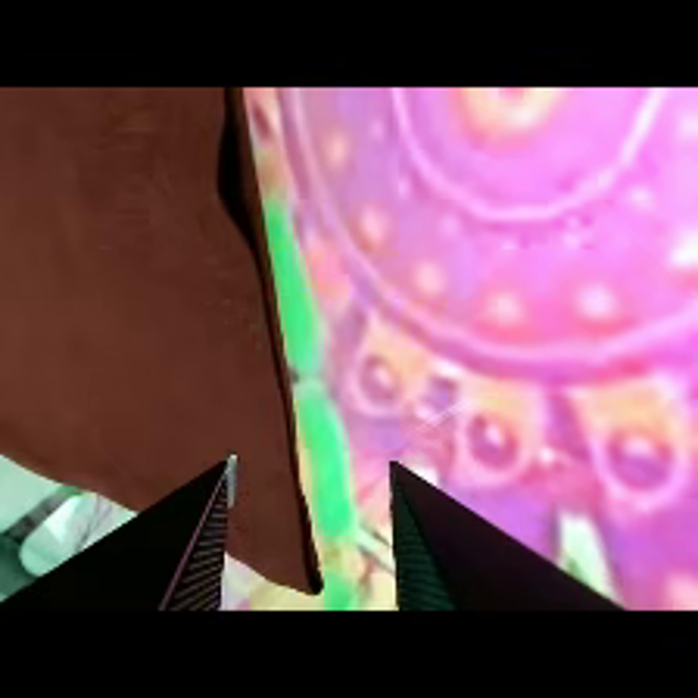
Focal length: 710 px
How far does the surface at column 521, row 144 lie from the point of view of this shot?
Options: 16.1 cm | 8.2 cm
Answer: 16.1 cm
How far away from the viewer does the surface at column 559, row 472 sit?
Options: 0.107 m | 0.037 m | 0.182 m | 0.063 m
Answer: 0.182 m
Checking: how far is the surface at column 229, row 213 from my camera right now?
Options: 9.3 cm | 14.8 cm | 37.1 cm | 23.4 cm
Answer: 23.4 cm
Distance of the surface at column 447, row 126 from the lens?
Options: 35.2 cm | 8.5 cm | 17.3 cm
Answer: 17.3 cm
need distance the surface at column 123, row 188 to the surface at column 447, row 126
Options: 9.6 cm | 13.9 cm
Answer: 13.9 cm
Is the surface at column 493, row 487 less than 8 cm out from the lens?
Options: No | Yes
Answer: No
